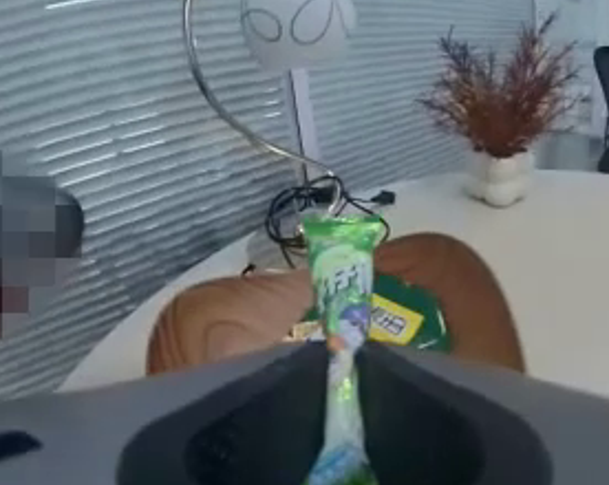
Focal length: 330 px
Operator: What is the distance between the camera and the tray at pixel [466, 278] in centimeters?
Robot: 23.6
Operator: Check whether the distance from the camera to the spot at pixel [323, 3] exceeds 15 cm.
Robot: Yes
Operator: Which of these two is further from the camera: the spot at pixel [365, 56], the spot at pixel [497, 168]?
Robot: spot at pixel [365, 56]
